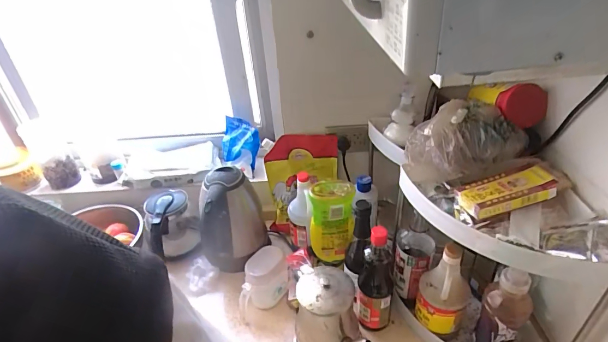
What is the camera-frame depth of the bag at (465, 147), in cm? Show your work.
Edge pixels: (410, 178), (523, 129)
Physical size parallel to the image plane ~ 20.9 cm
Size in pixels = sqrt((523 - 410)**2 + (178 - 129)**2) = 123 px
Focal length ~ 360 px
Distance = focal length * physical size / size in pixels = 360 * 20.9 / 123 = 61.2 cm
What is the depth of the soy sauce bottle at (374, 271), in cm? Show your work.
Edge pixels: (378, 225), (372, 331)
Physical size parallel to the image plane ~ 19.5 cm
Size in pixels = sqrt((378 - 372)**2 + (331 - 225)**2) = 106 px
Distance = focal length * physical size / size in pixels = 360 * 19.5 / 106 = 66.2 cm
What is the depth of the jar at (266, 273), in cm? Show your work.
Edge pixels: (266, 245), (266, 309)
Physical size parallel to the image plane ~ 13.7 cm
Size in pixels = 309 - 245 = 64 px
Distance = focal length * physical size / size in pixels = 360 * 13.7 / 64 = 77.1 cm
